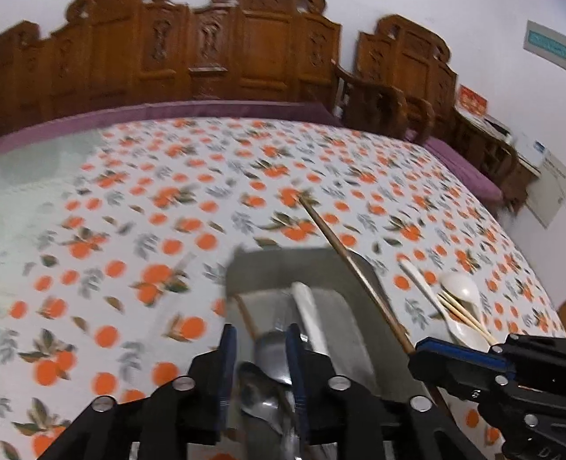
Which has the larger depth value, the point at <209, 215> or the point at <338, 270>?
Given the point at <209, 215> and the point at <338, 270>, the farther one from the lens is the point at <209, 215>.
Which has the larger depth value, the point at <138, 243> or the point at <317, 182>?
Given the point at <138, 243> and the point at <317, 182>, the farther one from the lens is the point at <317, 182>.
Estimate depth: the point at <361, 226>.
The z-distance from the camera to the point at <361, 226> is 34.6 cm.
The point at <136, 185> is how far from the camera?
Seen from the camera, the point at <136, 185> lies at a depth of 33.5 cm.
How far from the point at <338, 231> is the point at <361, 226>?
The estimated distance from the point at <338, 231> to the point at <361, 226> is 4.1 cm.
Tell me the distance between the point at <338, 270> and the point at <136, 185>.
The estimated distance from the point at <136, 185> to the point at <338, 270> is 29.0 cm.
